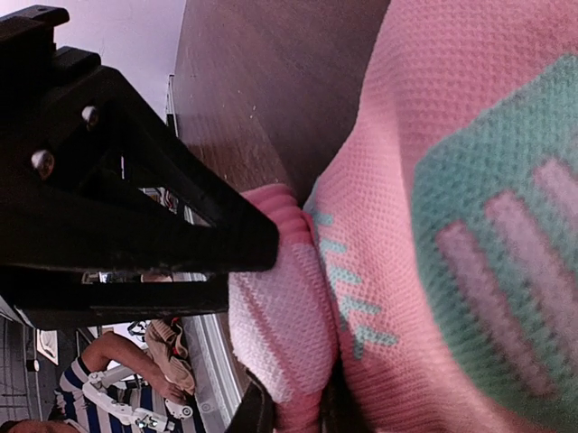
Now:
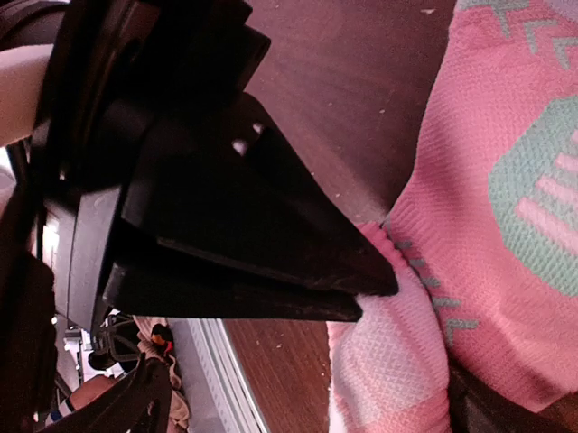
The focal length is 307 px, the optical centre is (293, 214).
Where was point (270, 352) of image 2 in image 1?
hidden
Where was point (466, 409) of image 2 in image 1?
on the gripper
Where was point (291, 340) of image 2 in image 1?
hidden
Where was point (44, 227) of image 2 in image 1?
out of view
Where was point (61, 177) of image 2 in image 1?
out of view
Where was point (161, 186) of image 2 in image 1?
moved
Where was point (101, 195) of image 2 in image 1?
out of view
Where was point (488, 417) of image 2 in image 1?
on the gripper
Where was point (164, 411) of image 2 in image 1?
on the gripper
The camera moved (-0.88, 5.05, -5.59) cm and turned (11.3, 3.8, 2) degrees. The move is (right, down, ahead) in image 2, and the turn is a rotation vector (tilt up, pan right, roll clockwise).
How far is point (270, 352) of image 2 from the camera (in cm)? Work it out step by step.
Same point in image 1: hidden, so can't triangulate
Depth: about 20.0 cm
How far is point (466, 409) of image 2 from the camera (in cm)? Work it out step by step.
Same point in image 1: it moves with the camera, so can't triangulate
Depth: about 6.4 cm
